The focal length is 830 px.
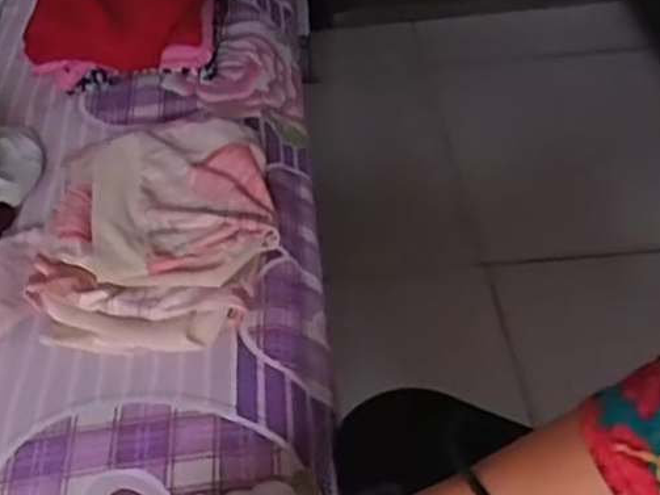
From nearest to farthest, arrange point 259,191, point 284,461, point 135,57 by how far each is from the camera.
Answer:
point 284,461 → point 259,191 → point 135,57

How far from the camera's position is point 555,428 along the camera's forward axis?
1.359 ft

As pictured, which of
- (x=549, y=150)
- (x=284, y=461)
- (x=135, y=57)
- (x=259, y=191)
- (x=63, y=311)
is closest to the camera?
(x=284, y=461)

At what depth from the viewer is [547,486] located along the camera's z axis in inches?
15.78

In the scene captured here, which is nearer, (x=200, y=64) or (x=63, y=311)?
(x=63, y=311)

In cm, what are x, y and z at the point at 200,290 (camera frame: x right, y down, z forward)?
(-10.4, 3.4, 65.6)

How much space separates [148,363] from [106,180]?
0.184 m

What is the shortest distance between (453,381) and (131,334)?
1138 millimetres

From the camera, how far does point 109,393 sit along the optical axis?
621 millimetres

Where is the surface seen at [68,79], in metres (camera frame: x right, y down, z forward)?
(-0.281, -0.181, 0.867)

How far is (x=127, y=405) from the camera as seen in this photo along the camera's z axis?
615 mm

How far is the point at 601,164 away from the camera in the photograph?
155.8 cm

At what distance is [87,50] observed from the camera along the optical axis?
0.843m

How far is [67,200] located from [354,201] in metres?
0.928

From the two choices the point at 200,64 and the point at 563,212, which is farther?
the point at 563,212

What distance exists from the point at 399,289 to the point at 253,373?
0.964 meters

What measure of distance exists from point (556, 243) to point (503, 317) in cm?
17.9

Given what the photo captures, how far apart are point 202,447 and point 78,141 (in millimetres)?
401

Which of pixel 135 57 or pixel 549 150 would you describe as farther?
pixel 549 150

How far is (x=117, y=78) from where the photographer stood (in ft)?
2.874

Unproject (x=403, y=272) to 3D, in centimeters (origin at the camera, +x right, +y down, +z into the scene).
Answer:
(13.5, 4.5, 157.0)

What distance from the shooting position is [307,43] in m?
1.766

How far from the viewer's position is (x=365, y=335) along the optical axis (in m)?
1.626
